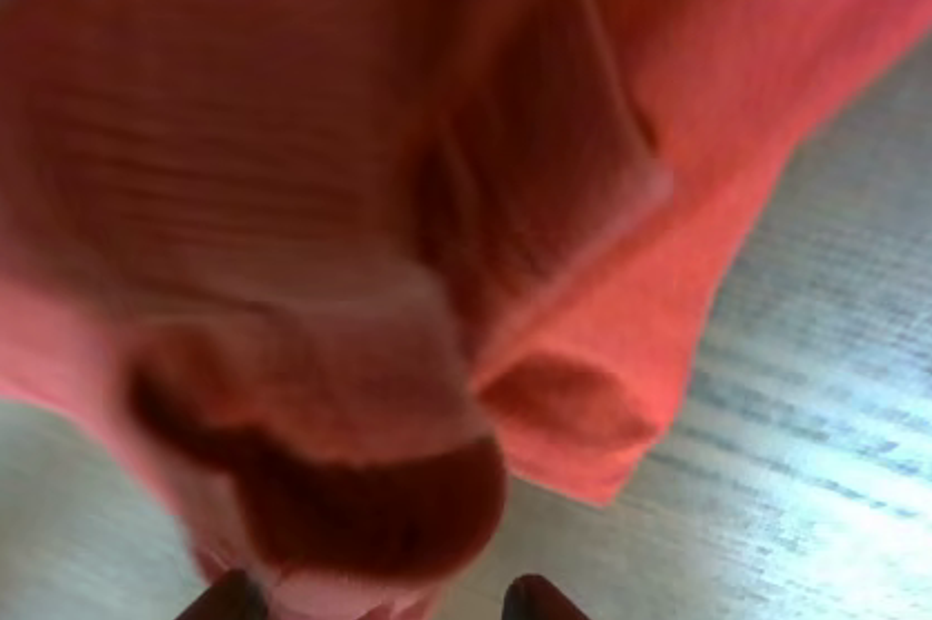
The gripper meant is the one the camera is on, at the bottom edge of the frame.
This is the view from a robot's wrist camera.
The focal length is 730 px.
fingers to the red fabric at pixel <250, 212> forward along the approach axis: 5 cm
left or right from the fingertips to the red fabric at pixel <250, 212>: left
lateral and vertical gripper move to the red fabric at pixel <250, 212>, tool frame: 2 cm left and 4 cm up
